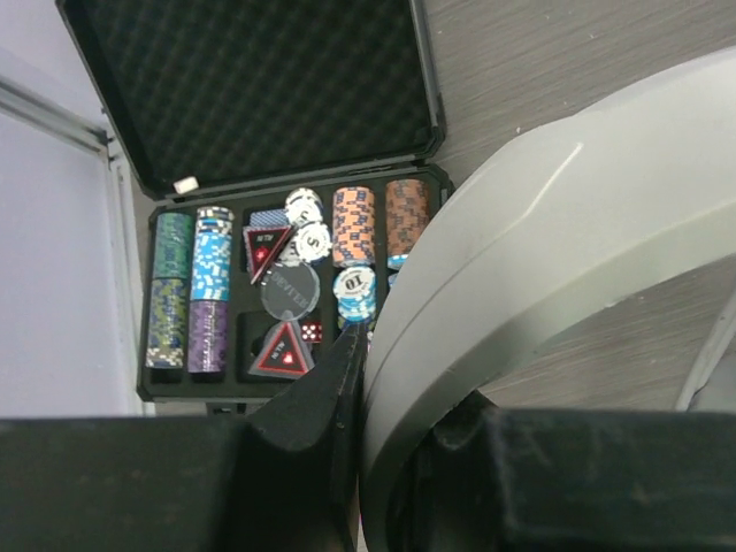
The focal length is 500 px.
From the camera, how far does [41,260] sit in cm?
59.4

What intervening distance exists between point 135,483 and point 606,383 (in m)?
0.439

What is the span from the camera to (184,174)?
1.784ft

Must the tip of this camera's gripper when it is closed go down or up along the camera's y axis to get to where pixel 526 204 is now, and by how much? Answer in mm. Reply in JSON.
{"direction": "up", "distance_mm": 30}

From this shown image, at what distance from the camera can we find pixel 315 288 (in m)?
0.455

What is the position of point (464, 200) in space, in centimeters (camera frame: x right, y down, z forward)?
(1.7, -1.4, 8.9)

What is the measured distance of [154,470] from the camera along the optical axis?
0.032 meters

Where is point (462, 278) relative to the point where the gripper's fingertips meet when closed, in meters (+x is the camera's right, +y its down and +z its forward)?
(0.010, -0.018, -0.073)

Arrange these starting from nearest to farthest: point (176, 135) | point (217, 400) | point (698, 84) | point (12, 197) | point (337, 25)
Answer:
point (698, 84)
point (337, 25)
point (217, 400)
point (176, 135)
point (12, 197)

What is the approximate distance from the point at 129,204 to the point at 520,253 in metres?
0.699

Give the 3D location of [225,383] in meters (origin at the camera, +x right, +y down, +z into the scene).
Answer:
(-0.135, 0.103, 0.481)

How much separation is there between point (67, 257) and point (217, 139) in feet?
0.884

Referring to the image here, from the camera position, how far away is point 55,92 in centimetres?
63.4

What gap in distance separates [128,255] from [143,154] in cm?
17.4

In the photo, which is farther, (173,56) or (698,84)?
(173,56)

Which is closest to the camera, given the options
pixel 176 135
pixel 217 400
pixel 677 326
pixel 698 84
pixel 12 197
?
pixel 698 84

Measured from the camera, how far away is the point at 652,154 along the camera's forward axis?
6.5 centimetres

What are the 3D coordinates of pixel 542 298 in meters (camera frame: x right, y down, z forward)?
(0.023, 0.003, 0.065)

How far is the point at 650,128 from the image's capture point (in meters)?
0.068

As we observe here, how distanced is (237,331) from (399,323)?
42.5cm

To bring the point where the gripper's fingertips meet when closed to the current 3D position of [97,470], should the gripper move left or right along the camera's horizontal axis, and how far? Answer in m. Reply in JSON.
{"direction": "left", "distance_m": 0.022}

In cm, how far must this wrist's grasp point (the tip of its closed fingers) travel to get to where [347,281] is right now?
30.2

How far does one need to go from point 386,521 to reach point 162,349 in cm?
45.8

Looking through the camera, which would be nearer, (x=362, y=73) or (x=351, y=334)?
(x=351, y=334)

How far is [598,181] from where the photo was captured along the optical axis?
0.222ft

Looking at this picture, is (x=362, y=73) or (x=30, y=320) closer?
(x=362, y=73)

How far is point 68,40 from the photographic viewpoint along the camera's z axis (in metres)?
0.565
